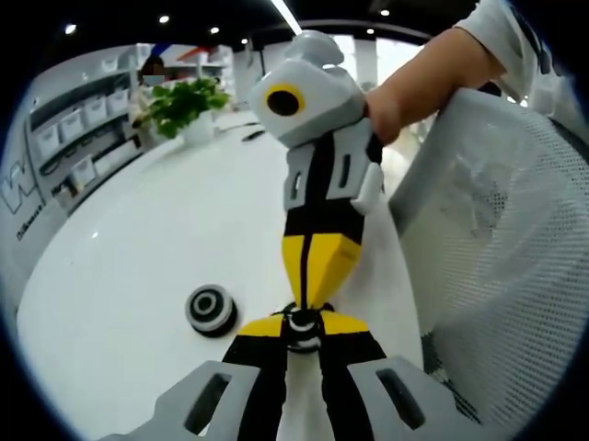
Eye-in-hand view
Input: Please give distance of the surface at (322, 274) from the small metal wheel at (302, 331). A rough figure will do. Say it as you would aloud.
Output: forty-four millimetres
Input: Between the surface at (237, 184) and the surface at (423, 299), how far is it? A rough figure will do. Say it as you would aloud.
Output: three hundred twenty-three millimetres
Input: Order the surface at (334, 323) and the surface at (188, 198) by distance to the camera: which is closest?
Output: the surface at (334, 323)
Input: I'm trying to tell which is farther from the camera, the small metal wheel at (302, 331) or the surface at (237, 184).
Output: the surface at (237, 184)
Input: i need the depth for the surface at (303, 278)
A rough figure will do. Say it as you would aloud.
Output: one hundred eighteen millimetres
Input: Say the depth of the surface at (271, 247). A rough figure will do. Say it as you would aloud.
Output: two hundred two millimetres
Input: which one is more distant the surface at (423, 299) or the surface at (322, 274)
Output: the surface at (423, 299)
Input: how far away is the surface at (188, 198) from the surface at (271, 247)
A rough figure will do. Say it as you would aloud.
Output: two hundred eleven millimetres
